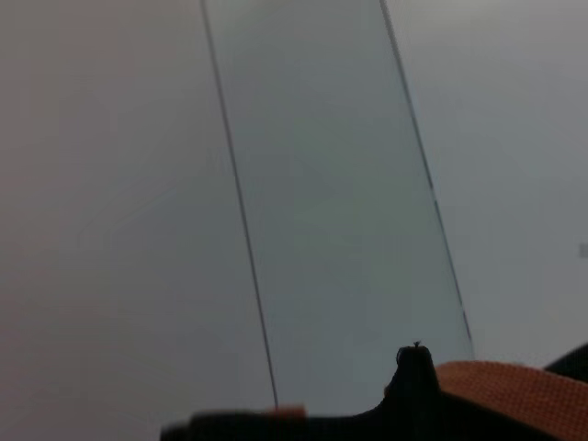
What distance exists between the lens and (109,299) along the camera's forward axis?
1.798 ft

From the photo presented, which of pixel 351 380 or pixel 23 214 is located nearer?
pixel 23 214

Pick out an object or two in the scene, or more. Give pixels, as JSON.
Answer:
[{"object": "bag", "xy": [415, 368]}, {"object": "strap", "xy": [514, 396]}]

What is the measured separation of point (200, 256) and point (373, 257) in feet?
0.980

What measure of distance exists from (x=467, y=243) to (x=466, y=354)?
0.182m

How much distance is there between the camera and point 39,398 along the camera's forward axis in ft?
1.600

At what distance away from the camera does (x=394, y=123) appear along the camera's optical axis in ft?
3.086

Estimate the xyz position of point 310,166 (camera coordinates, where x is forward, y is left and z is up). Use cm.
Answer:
(79.3, -3.3, 8.1)

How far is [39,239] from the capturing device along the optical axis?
1.692ft

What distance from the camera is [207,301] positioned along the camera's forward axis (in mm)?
628

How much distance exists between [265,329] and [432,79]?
527mm

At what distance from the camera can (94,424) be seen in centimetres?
51.4

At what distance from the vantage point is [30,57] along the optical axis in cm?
55.0

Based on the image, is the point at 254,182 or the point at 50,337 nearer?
the point at 50,337

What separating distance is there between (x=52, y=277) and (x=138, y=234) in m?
0.100

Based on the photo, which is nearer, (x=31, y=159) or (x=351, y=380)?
(x=31, y=159)

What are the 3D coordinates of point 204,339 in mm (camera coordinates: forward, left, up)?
(616, 92, -128)

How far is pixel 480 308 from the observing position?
2.874 ft
